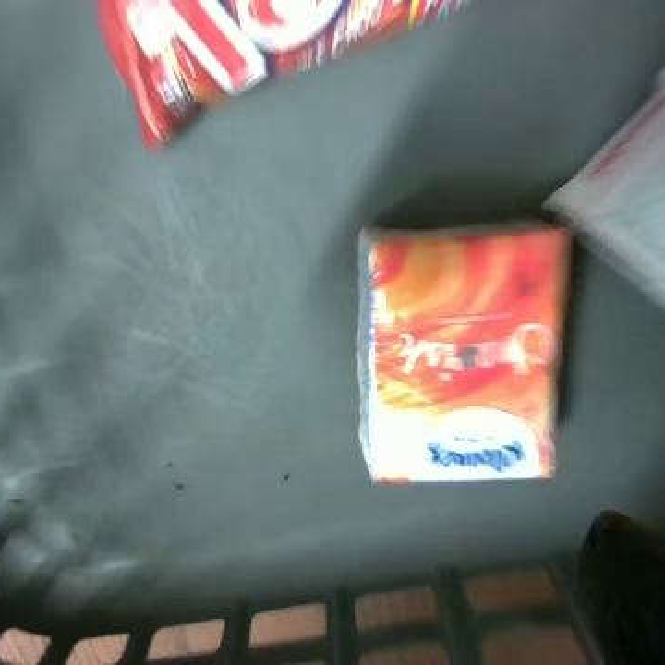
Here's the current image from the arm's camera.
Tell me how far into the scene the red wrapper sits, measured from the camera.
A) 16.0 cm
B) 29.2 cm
A)
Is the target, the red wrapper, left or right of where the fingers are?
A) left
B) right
A)
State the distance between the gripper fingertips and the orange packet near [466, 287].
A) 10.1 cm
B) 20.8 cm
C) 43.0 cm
A)
